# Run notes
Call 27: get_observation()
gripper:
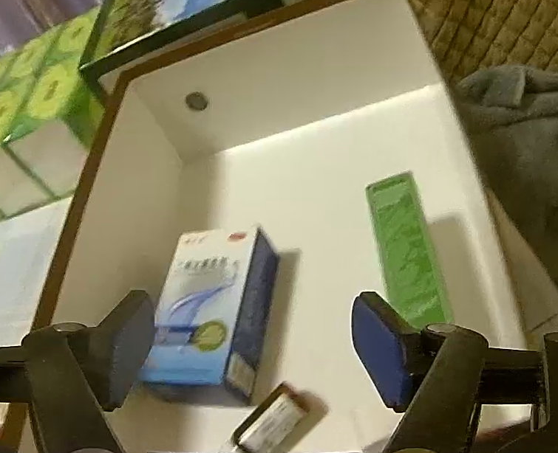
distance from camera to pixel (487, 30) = 623 mm.
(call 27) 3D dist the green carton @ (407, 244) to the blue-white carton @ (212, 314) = 128 mm.
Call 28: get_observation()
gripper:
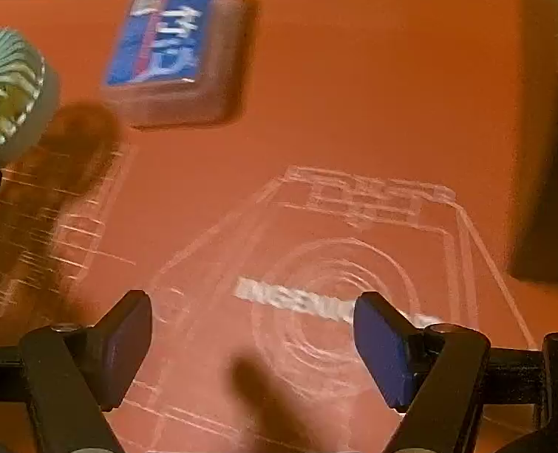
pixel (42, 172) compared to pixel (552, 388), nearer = Pixel (552, 388).
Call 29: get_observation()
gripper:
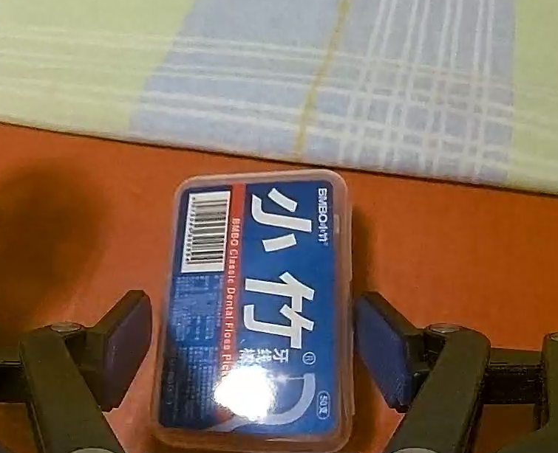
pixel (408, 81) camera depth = 207 mm.
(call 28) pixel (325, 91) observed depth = 247 mm.
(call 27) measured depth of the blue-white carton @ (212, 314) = 345 mm.
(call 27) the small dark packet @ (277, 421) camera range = 303 mm.
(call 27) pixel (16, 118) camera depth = 542 mm.
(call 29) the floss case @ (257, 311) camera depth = 148 mm.
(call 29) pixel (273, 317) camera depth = 146 mm.
